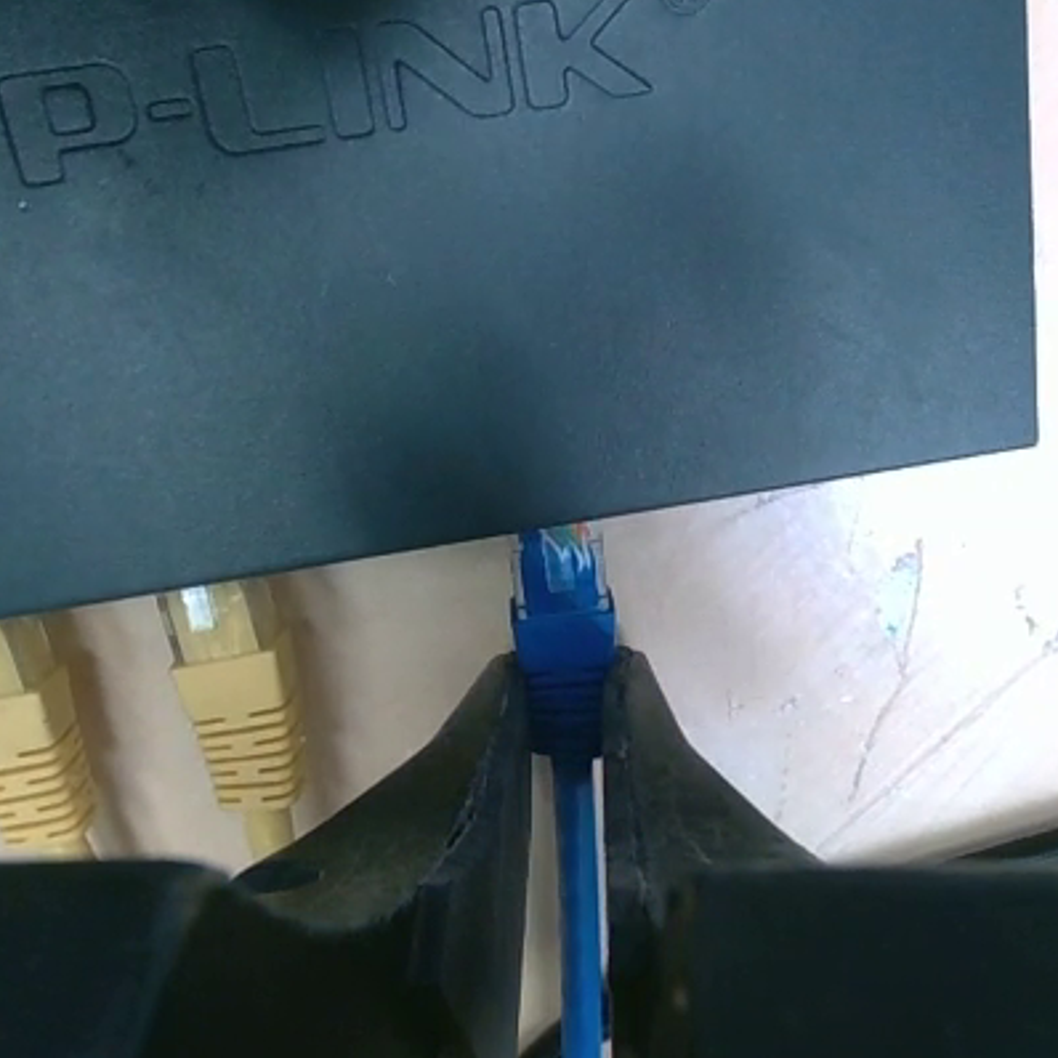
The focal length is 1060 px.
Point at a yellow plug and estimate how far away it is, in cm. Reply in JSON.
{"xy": [235, 660], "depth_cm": 12.9}
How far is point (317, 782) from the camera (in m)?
0.152
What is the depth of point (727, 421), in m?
0.119
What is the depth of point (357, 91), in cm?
10.2
